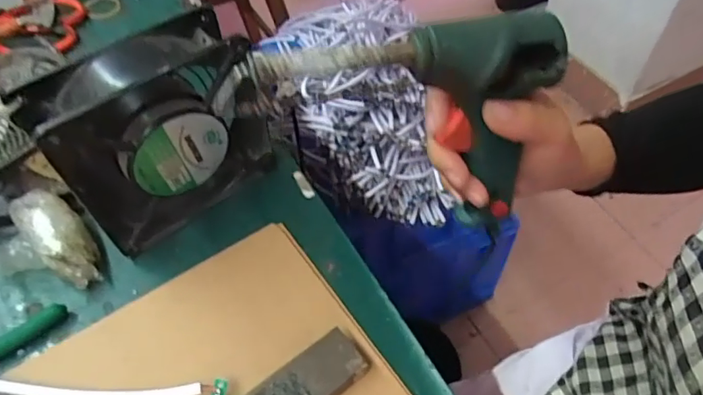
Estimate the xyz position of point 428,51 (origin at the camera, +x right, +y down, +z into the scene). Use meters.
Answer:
(0.041, -0.075, 0.265)

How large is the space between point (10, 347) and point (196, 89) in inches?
7.13

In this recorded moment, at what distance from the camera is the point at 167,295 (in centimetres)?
32.2

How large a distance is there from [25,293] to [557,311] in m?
1.169

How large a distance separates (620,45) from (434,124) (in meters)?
1.762

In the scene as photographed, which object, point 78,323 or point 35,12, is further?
point 35,12

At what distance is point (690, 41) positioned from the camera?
139.6 cm

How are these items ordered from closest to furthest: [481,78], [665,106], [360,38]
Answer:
[481,78] → [665,106] → [360,38]

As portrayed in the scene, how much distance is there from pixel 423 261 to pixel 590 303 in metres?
0.512

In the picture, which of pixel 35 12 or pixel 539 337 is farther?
pixel 539 337

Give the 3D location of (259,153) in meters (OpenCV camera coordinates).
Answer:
(-0.063, -0.031, 0.370)

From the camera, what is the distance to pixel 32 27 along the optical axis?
0.478 metres

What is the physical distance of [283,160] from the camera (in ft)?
1.299

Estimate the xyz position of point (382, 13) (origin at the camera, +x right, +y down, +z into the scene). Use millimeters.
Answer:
(51, -282, 796)

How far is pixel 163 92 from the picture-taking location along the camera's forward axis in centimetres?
30.6

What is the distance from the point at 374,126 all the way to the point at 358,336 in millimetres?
395

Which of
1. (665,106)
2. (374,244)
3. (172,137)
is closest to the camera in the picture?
(172,137)

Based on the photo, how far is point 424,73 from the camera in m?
0.271

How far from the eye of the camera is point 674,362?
0.238m

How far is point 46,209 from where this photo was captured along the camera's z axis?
33.9cm

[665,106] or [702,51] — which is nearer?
[665,106]

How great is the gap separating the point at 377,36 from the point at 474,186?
454 millimetres

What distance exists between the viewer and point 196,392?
10.91 inches
